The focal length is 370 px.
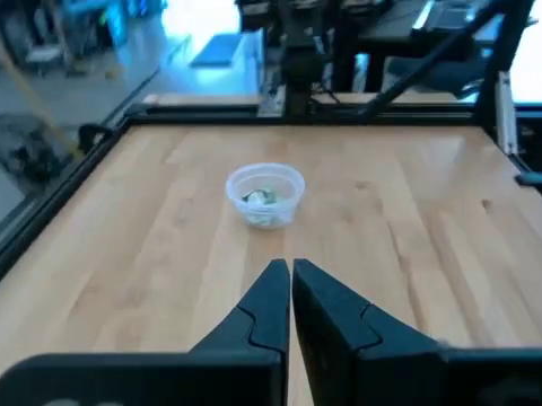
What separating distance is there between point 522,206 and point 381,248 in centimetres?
23.2

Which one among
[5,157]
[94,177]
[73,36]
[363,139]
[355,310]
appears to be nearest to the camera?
[355,310]

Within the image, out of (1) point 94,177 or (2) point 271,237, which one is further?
(1) point 94,177

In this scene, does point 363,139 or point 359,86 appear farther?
point 359,86

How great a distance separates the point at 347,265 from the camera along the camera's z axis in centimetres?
44.5

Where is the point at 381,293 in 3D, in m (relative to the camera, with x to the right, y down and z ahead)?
(0.121, 0.101, 0.409)

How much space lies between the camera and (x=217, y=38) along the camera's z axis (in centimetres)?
466.4

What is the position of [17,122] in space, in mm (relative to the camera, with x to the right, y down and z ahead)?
(-1141, -363, 1578)

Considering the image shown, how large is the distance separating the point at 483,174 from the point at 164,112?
63.2 cm

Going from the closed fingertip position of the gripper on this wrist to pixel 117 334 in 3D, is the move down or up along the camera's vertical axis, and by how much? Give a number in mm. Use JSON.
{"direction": "down", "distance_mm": 117}

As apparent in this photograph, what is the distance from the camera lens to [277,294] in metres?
0.080

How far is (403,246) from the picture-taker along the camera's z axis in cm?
46.9

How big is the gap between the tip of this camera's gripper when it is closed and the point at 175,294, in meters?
0.333

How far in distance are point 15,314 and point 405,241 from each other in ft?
1.552

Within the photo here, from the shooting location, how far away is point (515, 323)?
37.6 cm

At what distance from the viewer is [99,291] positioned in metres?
0.417

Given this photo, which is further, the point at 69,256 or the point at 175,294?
the point at 69,256

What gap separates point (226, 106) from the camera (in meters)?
0.817

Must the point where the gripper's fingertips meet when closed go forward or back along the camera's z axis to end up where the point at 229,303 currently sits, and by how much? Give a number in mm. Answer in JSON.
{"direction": "forward", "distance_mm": 292}

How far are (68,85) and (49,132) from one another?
250.1 cm

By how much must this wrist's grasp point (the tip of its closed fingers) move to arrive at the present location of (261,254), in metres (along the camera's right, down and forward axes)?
(-0.017, 0.045, 0.352)

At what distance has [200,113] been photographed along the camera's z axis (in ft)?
2.618

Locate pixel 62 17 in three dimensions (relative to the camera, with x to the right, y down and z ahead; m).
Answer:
(-2.341, -2.086, 3.973)

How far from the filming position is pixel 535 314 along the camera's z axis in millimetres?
385

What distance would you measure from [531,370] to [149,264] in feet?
1.498

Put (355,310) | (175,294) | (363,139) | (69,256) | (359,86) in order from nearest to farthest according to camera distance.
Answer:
(355,310), (175,294), (69,256), (363,139), (359,86)

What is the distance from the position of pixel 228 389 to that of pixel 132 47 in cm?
550.9
